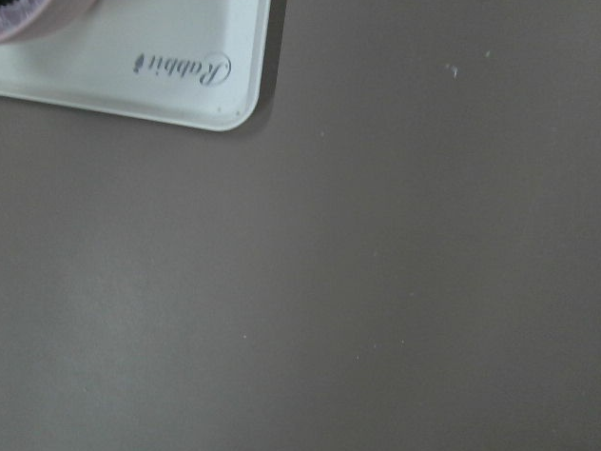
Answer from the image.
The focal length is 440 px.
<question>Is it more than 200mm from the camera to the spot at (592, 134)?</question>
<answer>yes</answer>
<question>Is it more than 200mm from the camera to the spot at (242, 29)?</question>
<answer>yes</answer>
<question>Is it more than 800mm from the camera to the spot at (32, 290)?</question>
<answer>no</answer>
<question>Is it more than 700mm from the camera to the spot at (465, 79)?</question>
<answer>no</answer>
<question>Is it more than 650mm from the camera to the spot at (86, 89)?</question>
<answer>no</answer>
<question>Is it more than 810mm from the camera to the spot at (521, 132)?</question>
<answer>no</answer>
